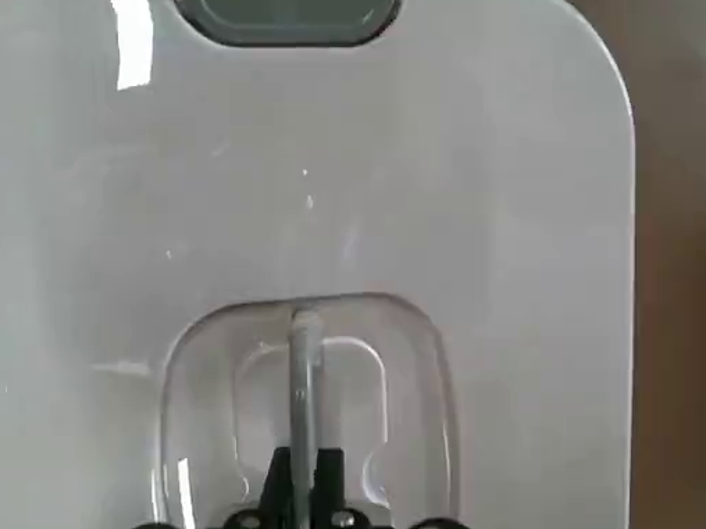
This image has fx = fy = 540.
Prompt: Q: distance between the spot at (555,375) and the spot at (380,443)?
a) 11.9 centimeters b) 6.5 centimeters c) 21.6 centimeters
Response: b)

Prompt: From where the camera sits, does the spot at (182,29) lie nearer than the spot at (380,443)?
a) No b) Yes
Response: b)

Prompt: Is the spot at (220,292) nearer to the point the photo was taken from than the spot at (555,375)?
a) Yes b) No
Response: a)

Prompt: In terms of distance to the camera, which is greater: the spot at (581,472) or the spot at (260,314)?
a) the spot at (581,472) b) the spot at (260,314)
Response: a)

